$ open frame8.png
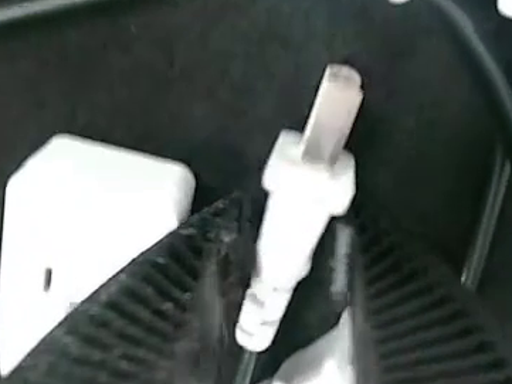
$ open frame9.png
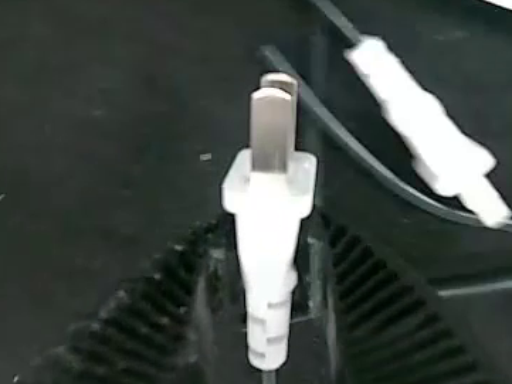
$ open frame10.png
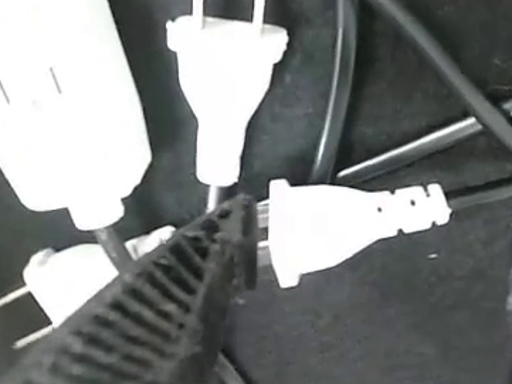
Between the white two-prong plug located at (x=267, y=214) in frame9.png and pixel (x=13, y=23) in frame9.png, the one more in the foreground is the white two-prong plug located at (x=267, y=214) in frame9.png.
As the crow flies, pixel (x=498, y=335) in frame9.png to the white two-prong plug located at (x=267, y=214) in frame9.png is 131 millimetres.
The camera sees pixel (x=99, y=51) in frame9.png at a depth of 156 millimetres.
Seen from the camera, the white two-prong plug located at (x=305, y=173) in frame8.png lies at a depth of 103 millimetres.
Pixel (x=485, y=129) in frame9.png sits 171 millimetres from the camera.
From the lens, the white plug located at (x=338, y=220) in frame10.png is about 132 millimetres away.
